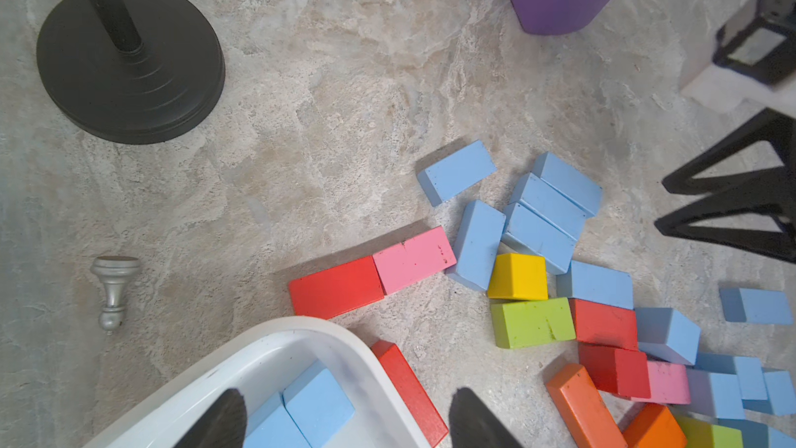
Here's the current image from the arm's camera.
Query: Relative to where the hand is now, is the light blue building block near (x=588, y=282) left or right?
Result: right
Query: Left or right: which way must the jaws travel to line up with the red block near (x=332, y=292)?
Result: left
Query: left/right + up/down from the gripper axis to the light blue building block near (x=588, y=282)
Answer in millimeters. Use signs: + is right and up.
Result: (191, -77)
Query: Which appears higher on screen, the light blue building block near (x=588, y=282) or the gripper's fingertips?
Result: The light blue building block near (x=588, y=282)
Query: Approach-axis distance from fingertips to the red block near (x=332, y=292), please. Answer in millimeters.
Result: 106
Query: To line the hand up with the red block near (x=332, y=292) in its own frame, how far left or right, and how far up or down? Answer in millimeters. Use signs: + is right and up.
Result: (-12, -51)
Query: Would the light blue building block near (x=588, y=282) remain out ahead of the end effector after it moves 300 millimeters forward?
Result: No
